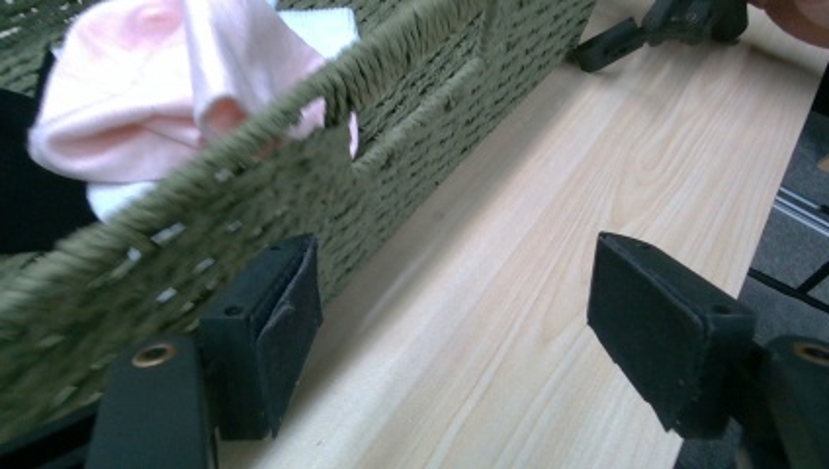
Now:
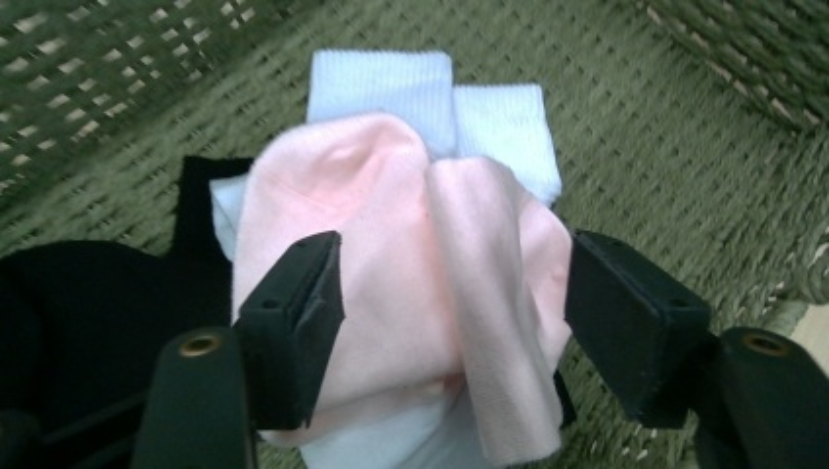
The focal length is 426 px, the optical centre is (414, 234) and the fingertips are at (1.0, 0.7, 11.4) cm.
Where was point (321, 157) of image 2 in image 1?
[136, 15]
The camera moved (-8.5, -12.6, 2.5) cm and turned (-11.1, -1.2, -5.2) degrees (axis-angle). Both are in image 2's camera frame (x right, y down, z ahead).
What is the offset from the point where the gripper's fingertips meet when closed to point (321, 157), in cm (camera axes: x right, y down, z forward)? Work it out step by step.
In image 1: (136, 15)
Lens distortion: small
With the camera's turn undone = (136, 15) rotated by (11.1, 1.2, 5.2) degrees = (139, -127)
Parallax in y = -127 − 157 = -284 px
Pixels from centre = -127 − 234 = -361 px
Depth = (focal length × move down − pixels from centre × move ahead) ÷ parallax = (426 × (-12.6) − (-361) × 2.5) ÷ (-284) = (-5367.6 − (-902.5)) ÷ (-284) = -4465.1 ÷ (-284) = 15.7 cm
Right of the camera = (x − centre x) × depth ÷ focal length = (321 − 414) × 15.7 ÷ 426 = -3.4 cm
Down from the camera = (y − centre y) × depth ÷ focal length = (157 − 234) × 15.7 ÷ 426 = -2.8 cm
Offset = (right, down, depth) − fingertips = (-3.4, -2.8, 15.7) − (1.0, 0.7, 11.4) = (-4.4, -3.5, 4.3) cm
Would closing now pinch that exact spot? no
